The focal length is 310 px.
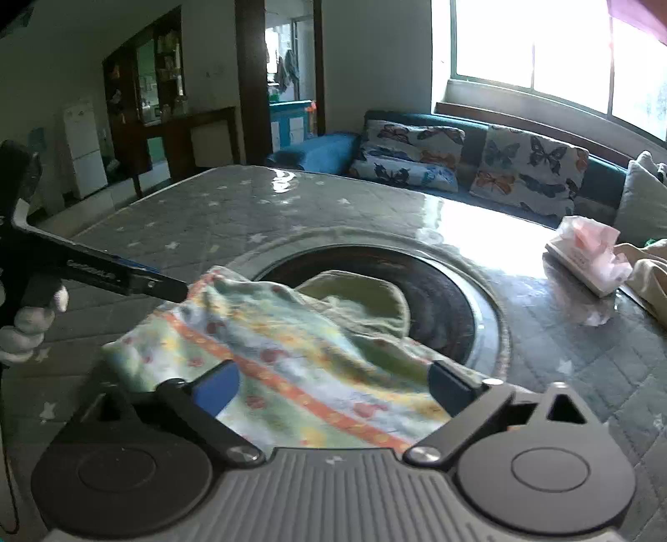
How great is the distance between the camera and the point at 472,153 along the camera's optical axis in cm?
152.1

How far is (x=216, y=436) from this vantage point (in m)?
0.061

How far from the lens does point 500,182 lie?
4.659 feet

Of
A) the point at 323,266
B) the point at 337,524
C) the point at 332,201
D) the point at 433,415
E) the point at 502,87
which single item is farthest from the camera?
the point at 502,87

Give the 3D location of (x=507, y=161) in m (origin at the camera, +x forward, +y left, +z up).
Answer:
(1.380, -0.937, 0.680)

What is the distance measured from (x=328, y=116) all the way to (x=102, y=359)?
2.217 m

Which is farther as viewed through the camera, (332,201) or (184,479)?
(332,201)

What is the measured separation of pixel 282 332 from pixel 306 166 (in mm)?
1349

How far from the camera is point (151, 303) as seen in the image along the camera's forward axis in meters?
0.290

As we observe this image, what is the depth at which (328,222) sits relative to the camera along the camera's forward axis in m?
0.431

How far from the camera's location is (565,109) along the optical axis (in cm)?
152.3

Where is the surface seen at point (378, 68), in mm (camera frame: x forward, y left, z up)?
(1646, -294, 1438)

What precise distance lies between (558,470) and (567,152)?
1818mm

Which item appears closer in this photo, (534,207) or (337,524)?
(337,524)

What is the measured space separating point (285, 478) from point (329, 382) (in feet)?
0.506

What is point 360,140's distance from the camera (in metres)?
1.801

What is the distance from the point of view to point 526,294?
28.9 centimetres
